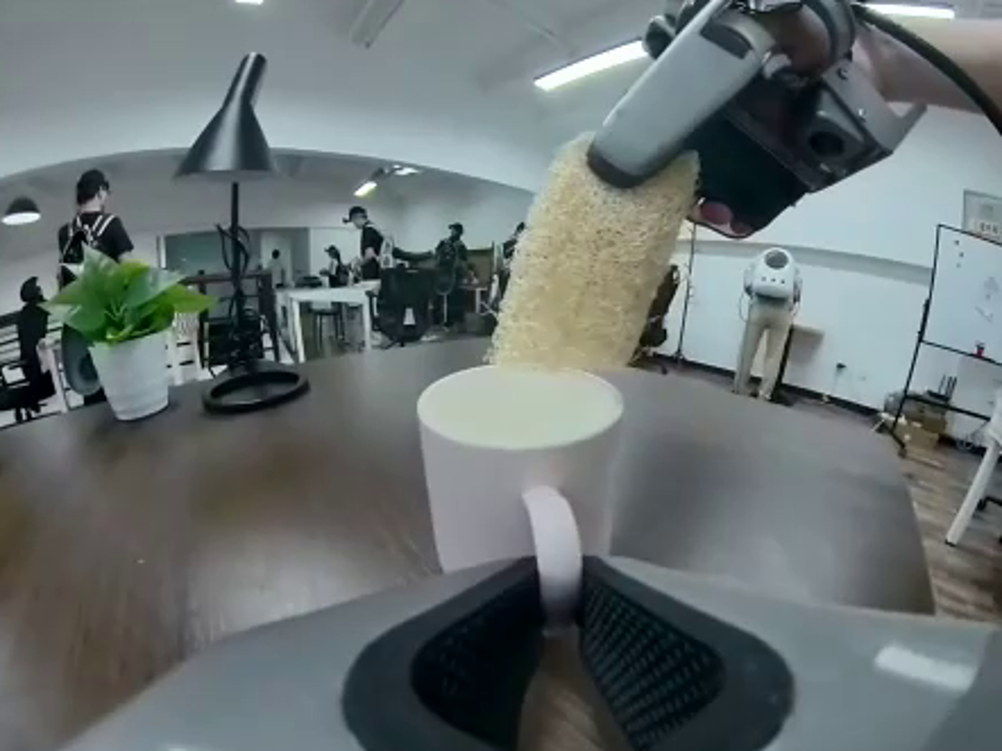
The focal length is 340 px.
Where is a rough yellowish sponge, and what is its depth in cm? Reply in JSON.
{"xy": [590, 259], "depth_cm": 11.3}
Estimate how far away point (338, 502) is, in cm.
20.0
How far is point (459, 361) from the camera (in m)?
0.58
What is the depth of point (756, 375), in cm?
275.8
